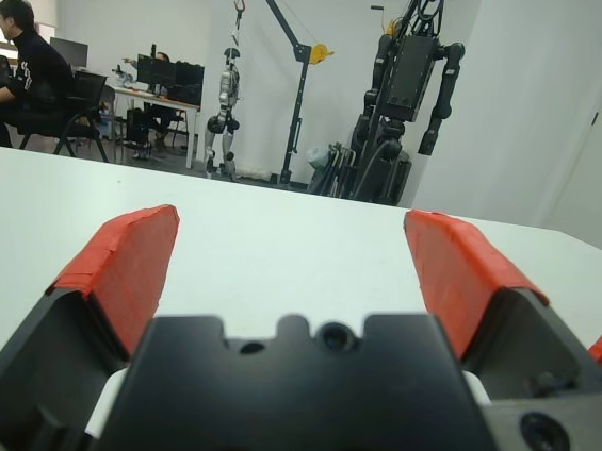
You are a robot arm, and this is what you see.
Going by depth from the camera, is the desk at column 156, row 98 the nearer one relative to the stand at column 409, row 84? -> no
